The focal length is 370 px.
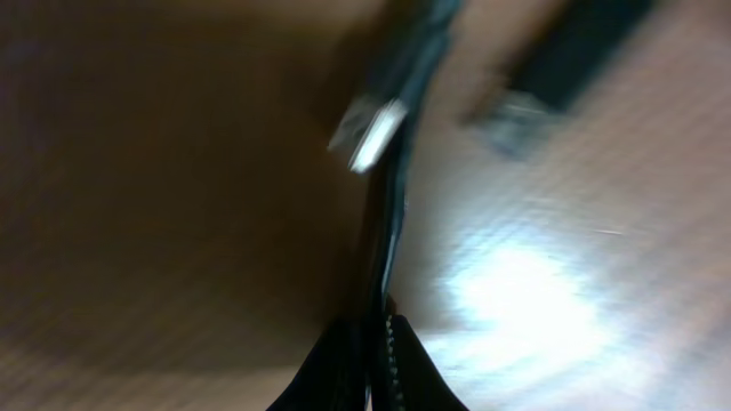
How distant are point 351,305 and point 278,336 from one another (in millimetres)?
21

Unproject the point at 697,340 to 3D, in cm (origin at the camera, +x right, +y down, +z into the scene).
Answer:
(9.1, 3.7, 10.2)

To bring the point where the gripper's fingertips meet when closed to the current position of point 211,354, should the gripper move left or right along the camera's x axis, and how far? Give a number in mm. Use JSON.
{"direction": "left", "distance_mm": 40}

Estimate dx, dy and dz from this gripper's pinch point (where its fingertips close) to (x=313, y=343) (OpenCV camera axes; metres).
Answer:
(-0.013, 0.002, 0.001)

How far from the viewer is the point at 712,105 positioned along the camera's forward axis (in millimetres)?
85

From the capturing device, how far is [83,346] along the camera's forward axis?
94 millimetres

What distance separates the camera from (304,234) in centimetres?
8.8

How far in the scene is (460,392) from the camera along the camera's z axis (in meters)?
0.103

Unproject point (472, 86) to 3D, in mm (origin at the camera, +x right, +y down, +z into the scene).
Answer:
(23, -26, 81)

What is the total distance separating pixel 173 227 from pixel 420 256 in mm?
59

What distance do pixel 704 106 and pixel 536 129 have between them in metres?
0.039

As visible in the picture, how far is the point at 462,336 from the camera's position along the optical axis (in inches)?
3.86

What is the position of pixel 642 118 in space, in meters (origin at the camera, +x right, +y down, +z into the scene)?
(0.063, -0.020, 0.085)

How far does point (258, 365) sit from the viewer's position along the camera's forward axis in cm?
9.8

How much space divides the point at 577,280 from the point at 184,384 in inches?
4.22

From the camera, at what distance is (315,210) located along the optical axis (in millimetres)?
87

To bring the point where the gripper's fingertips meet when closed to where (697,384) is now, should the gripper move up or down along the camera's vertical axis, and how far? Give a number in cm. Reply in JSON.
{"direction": "down", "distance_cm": 1.8}

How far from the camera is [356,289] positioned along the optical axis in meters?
0.093

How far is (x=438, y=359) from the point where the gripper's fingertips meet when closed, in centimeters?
2.2

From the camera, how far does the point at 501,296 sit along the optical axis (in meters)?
0.095

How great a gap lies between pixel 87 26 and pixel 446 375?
117mm

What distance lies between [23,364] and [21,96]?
0.068m
